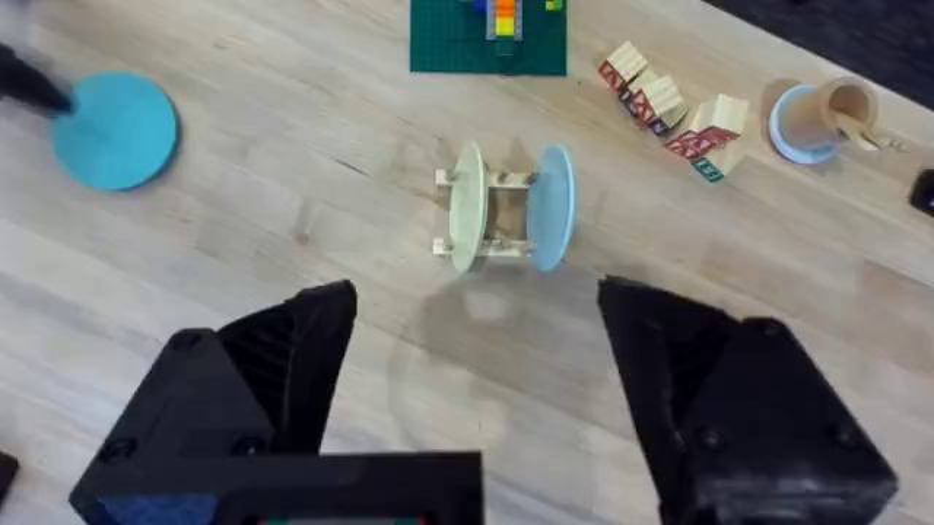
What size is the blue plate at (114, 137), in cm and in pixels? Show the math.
True size ≈ 11.4 cm
Edge pixels: (85, 182), (148, 80)
Size in pixels = √((148 − 85)² + (182 − 80)²) = 120 px
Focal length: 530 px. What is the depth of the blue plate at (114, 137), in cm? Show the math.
Distance = focal length × true size / size in pixels = 530 × 11.4 / 120 = 50.4 cm
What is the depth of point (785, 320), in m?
0.549
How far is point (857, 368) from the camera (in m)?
0.551
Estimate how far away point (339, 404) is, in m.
0.515
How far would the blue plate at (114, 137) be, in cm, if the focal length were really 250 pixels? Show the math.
Distance = focal length × true size / size in pixels = 250 × 11.4 / 120 = 23.8 cm
